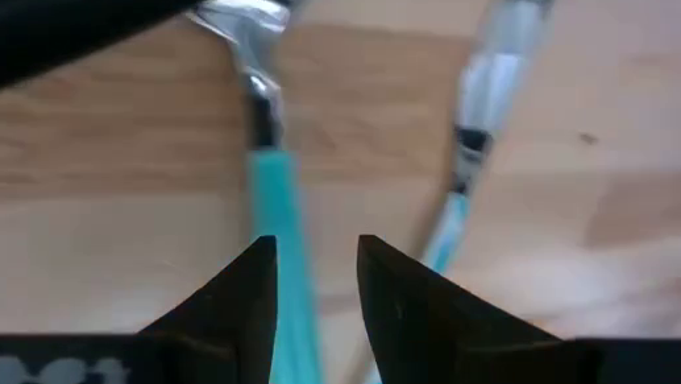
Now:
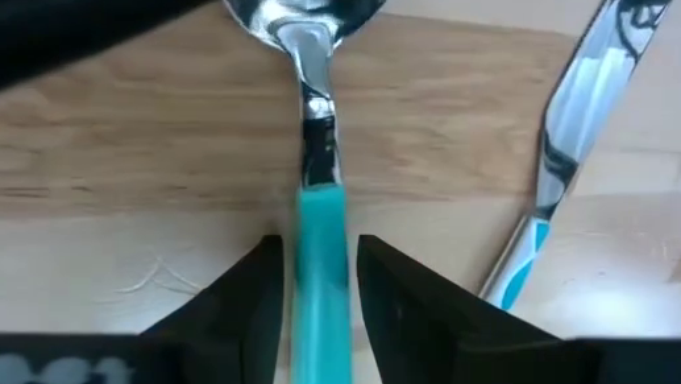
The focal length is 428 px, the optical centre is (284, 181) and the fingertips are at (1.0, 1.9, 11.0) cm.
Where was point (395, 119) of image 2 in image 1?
[326, 111]
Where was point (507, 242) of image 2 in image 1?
[435, 215]
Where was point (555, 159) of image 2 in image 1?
[465, 141]
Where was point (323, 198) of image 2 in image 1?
[271, 161]
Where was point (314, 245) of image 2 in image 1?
[266, 206]
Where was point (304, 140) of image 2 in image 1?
[253, 111]
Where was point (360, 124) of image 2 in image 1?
[297, 115]
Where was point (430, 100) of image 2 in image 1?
[353, 95]
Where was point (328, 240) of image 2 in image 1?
[279, 201]
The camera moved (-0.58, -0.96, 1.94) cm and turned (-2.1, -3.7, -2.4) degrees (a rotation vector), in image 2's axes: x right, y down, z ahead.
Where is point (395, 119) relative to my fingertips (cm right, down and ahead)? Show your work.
Same point in image 1: (326, 111)
Lens distortion: small
With the camera's turn undone = (326, 111) rotated by (2.1, 3.7, 2.4) degrees = (358, 97)
Parallax in x = 358 - 395 = -37 px
Pixels from centre = 358 - 284 = 74 px
Depth = (focal length · move right - pixels from centre · move ahead) / parallax = (428 · (-0.58) - 74 · 1.94) / (-37) = (-248.24 - 143.56) / (-37) = -391.8 / (-37) = 10.6 cm
Right of the camera = (x - centre x) · depth / focal length = (395 - 284) · 10.6 / 428 = 2.7 cm
Down from the camera = (y - centre y) · depth / focal length = (119 - 181) · 10.6 / 428 = -1.5 cm
Offset = (right, down, depth) - fingertips = (2.7, -1.5, 10.6) - (1.0, 1.9, 11.0) = (1.7, -3.4, -0.4) cm
Between the fingers? no
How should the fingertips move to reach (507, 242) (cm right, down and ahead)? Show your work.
Same point in image 1: (435, 215)
Lens distortion: small
With the camera's turn undone = (435, 215) rotated by (2.1, 3.7, 2.4) degrees = (465, 207)
Parallax in x = 465 - 507 = -42 px
Pixels from centre = 465 - 284 = 181 px
Depth = (focal length · move right - pixels from centre · move ahead) / parallax = (428 · (-0.58) - 181 · 1.94) / (-42) = (-248.24 - 351.14) / (-42) = -599.38 / (-42) = 14.3 cm
Right of the camera = (x - centre x) · depth / focal length = (507 - 284) · 14.3 / 428 = 7.5 cm
Down from the camera = (y - centre y) · depth / focal length = (242 - 181) · 14.3 / 428 = 2.0 cm
Offset = (right, down, depth) - fingertips = (7.5, 2.0, 14.3) - (1.0, 1.9, 11.0) = (6.5, 0.1, 3.3) cm
Between the fingers? no
